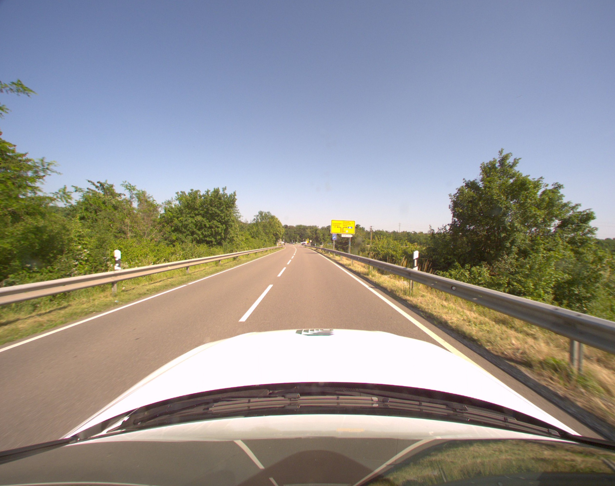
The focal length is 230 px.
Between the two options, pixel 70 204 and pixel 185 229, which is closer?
pixel 70 204

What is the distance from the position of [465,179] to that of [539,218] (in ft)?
11.6

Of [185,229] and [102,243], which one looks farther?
[185,229]

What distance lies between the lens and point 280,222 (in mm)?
73490

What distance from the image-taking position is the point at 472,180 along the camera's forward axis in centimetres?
1178

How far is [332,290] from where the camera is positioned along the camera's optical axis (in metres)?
7.12

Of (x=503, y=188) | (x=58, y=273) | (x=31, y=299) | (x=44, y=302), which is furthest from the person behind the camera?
(x=503, y=188)

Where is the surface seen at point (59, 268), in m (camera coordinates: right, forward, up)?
(-7.47, 7.08, -0.77)

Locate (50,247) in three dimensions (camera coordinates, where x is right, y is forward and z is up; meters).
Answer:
(-7.42, 6.79, -0.13)

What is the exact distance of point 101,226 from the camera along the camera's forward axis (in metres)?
8.91

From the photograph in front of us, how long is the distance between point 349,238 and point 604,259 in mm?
28475

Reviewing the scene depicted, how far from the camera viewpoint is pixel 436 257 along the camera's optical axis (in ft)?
39.7

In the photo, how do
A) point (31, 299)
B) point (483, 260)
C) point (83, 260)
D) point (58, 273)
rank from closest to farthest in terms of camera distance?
point (31, 299) < point (58, 273) < point (83, 260) < point (483, 260)

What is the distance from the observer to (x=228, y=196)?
931 inches

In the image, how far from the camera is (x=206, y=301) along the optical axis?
243 inches

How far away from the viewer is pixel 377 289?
7154 mm

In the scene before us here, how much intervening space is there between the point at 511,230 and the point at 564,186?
3.55 m

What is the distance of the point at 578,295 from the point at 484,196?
14.9ft

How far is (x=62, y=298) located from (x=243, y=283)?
507 centimetres

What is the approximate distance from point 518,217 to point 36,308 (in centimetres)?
1598

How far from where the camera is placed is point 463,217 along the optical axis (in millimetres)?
10465

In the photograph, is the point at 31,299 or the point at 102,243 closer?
the point at 31,299

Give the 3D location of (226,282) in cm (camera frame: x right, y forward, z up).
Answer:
(-322, 917, -155)
